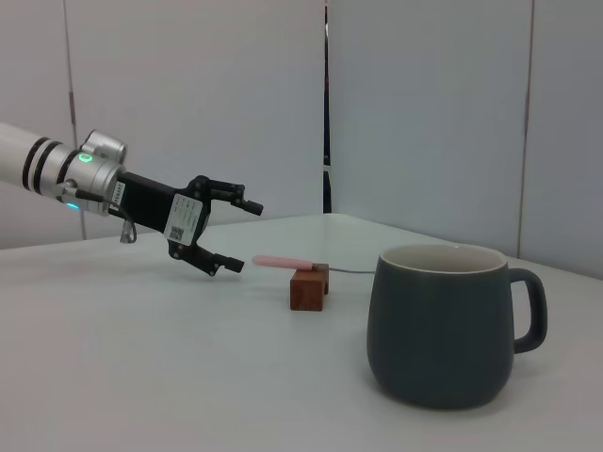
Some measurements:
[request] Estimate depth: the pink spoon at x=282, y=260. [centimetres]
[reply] 55.9
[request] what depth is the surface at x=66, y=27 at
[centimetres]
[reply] 77.6
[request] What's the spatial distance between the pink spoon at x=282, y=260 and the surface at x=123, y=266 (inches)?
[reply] 9.0
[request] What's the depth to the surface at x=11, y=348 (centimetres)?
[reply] 44.1
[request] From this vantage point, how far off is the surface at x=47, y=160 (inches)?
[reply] 22.1
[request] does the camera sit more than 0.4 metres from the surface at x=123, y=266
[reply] yes
